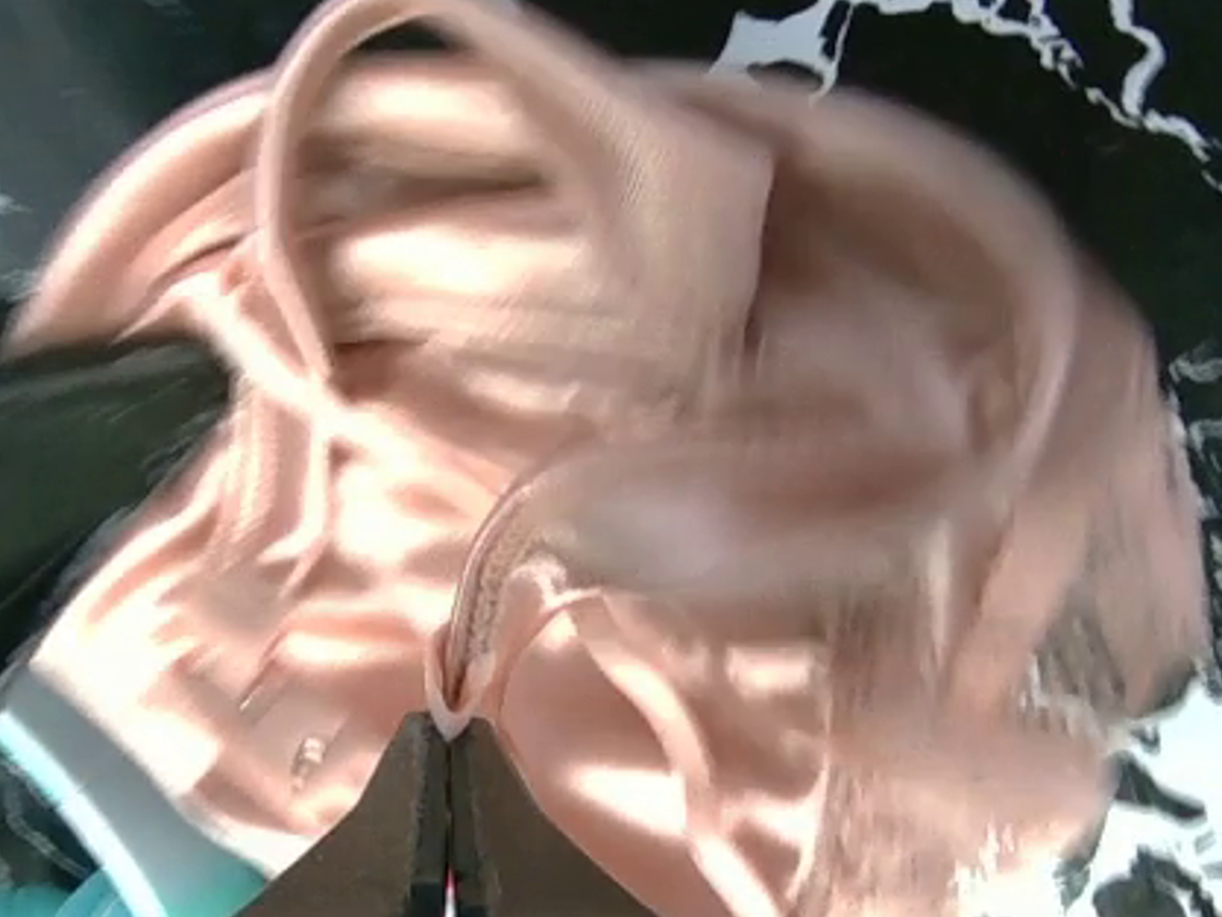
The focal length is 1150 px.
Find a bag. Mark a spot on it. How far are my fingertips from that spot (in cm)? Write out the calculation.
Where the fingertips would meet: at (449, 739), depth ≈ 14.9 cm
Bag: at (695, 432), depth ≈ 13.8 cm
Ahead = object depth - fingertip depth = 13.8 - 14.9 = -1.1 cm
Right of the fingertips ≈ 3.0 cm
Down from the fingertips ≈ -3.8 cm
Total distance = √(ahead² + right² + down²) = √((-1.1)² + 3.0² + (-3.8)²) = 5.0 cm
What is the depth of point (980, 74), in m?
0.127
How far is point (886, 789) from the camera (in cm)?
14.7
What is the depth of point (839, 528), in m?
0.135
